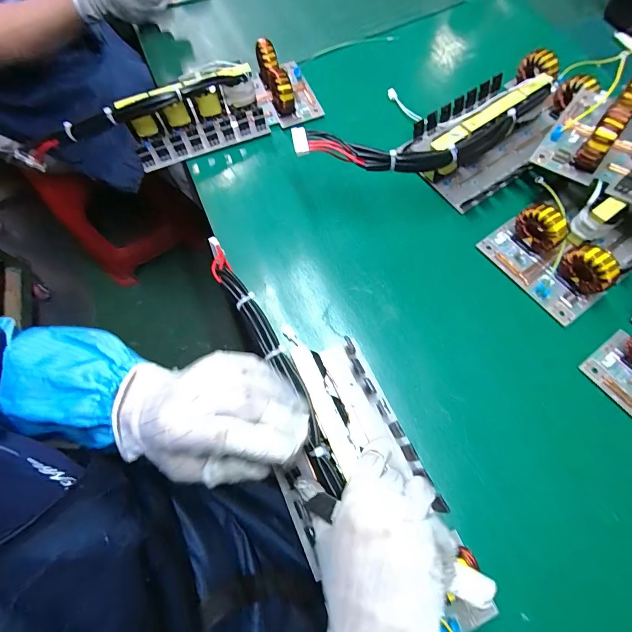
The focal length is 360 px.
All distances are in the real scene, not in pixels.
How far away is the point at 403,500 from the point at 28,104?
2.956ft

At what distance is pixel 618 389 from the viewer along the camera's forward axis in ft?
1.16

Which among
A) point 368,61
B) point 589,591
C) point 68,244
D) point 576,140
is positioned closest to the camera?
point 589,591

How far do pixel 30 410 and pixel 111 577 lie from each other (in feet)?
0.49

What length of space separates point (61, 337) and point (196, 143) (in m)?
0.32

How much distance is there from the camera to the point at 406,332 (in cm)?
39.3

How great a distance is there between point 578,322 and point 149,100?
56.9 cm

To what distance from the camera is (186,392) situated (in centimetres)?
24.1

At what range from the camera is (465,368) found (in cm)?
37.4

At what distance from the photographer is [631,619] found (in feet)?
0.97

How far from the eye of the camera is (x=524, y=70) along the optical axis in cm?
48.3

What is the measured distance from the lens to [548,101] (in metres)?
0.49

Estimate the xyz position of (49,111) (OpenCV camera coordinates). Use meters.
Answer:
(-0.499, -0.383, 0.667)

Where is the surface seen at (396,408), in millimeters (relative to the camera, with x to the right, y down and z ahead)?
(83, 95, 365)

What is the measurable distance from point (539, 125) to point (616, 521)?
47.5 centimetres

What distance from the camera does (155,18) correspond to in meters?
0.61

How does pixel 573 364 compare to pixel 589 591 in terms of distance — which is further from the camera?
pixel 573 364

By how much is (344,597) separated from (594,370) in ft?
1.06

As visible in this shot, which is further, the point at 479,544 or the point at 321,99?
the point at 321,99

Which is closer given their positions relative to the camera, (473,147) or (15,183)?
(473,147)

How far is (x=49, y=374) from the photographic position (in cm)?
28.5

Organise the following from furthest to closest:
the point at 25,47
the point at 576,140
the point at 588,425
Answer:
the point at 25,47
the point at 576,140
the point at 588,425

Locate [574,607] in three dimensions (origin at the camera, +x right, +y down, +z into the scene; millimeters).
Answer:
(217, 245, 300)
